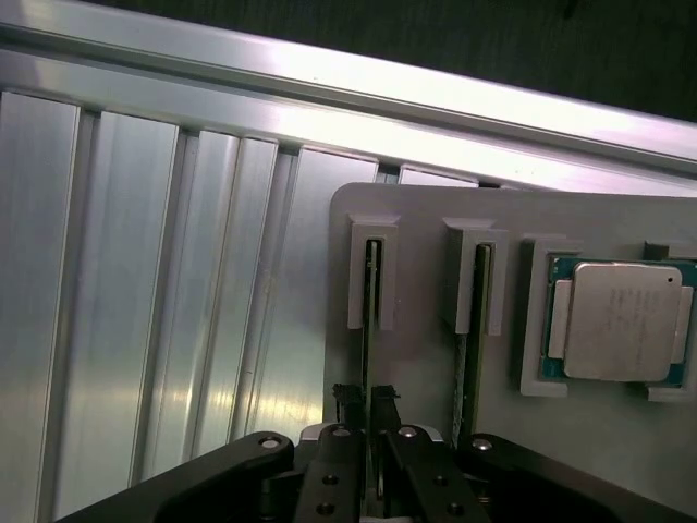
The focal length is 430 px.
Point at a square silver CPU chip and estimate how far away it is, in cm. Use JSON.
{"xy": [625, 304], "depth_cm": 15.0}
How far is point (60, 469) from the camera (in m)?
0.19
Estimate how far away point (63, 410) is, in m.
0.18
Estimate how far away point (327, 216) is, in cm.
16.7
